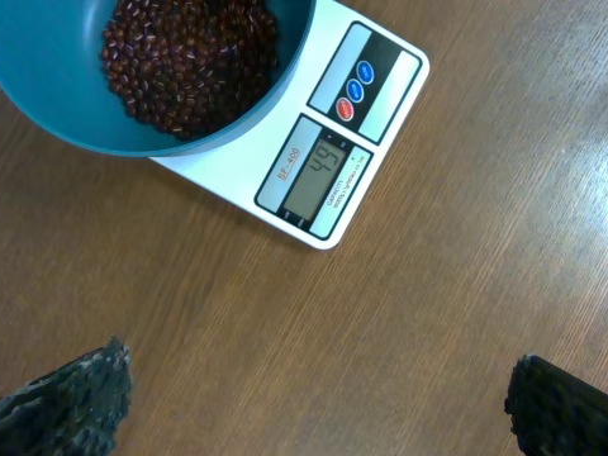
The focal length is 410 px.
the bowl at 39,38 offset from gripper (L/R): left by 16.0 cm
wrist-cam end effector alignment to the blue TARE button at 364,67: right by 2.5 cm; up by 4.8 cm
the scale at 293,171 horizontal side vs hand: left
forward distance from fingertips along the gripper's axis to the scale: 19.0 cm
